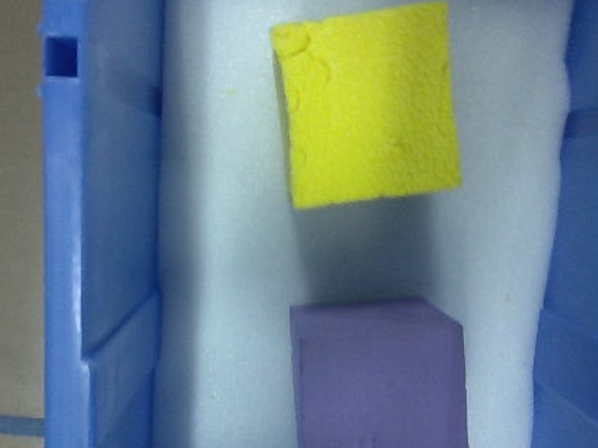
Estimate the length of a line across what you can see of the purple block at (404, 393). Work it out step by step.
Actual size ≈ 6.0 cm
Opposite edges: (296, 402), (465, 389)
Size in pixels = √((465 - 296)² + (402 - 389)²) = 169 px
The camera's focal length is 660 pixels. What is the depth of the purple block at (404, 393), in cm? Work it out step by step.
Distance = focal length · actual size / size in pixels = 660 · 6.0 / 169 = 23.4 cm
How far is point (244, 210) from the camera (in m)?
0.282
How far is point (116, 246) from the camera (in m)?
0.218
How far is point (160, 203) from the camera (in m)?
0.282
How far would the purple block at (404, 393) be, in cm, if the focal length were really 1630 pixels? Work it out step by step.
Distance = focal length · actual size / size in pixels = 1630 · 6.0 / 169 = 57.9 cm
